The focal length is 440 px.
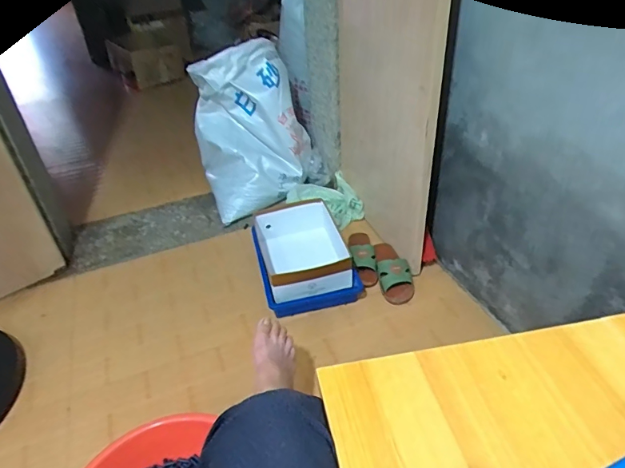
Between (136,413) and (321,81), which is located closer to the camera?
(136,413)

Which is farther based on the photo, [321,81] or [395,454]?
[321,81]

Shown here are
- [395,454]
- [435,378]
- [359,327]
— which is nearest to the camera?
[395,454]

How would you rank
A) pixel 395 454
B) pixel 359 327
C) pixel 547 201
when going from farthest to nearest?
1. pixel 359 327
2. pixel 547 201
3. pixel 395 454

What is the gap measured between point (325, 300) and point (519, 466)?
32.18 inches

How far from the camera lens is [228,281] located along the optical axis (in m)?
1.256

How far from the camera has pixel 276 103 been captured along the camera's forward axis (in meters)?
1.378

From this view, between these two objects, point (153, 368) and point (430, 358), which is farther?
point (153, 368)

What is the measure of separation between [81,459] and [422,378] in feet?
2.622

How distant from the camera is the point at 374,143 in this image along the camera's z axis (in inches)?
51.84

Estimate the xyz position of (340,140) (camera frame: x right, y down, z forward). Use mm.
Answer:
(94, -309, 1475)

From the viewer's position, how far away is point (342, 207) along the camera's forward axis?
1.470 m

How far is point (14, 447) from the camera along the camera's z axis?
0.872m

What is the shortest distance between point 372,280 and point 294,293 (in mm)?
220

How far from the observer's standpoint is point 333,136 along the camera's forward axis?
1497mm

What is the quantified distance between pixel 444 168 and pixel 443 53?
0.324 meters

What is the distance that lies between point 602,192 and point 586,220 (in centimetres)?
7.8

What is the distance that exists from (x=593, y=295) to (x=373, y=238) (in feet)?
2.089

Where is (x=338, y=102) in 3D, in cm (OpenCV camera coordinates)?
(8.2, -41.5, 140.5)

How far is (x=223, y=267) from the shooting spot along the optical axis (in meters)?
1.312

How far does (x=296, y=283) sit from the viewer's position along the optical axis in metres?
1.131

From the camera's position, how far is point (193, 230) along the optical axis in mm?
1449

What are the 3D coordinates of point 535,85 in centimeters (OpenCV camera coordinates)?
(40.3, -26.9, 80.1)
